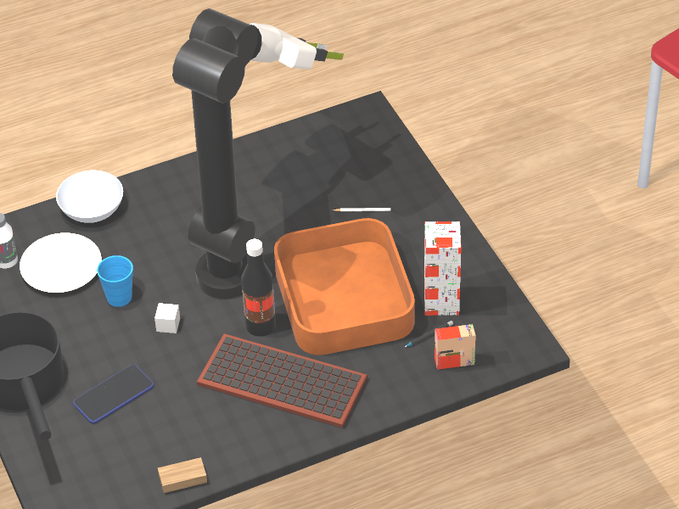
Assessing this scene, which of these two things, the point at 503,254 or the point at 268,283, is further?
the point at 503,254

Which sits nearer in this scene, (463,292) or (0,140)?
(463,292)

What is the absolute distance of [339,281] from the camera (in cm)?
406.6

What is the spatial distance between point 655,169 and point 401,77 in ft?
2.467

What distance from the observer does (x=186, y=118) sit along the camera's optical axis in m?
5.450

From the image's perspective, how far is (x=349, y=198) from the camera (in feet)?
13.878

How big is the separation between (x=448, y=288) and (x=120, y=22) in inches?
82.59

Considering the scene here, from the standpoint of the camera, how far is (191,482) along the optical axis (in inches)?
146.53

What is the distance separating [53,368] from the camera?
12.607 feet

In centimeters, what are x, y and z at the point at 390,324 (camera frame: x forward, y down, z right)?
(392.2, 13.6, 9.8)

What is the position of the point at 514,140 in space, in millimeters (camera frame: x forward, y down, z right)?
(5361, -302, 464)

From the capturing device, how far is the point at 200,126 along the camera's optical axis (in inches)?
147.58

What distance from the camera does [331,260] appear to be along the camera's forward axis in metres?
4.105

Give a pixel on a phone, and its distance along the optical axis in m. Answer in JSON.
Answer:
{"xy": [113, 394], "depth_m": 3.874}

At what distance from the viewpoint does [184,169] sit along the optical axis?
4301 millimetres

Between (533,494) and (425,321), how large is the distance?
2.496 ft

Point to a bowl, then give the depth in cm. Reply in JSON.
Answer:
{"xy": [89, 196], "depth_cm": 424.5}

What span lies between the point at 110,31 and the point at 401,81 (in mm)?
843

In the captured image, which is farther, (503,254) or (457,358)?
(503,254)
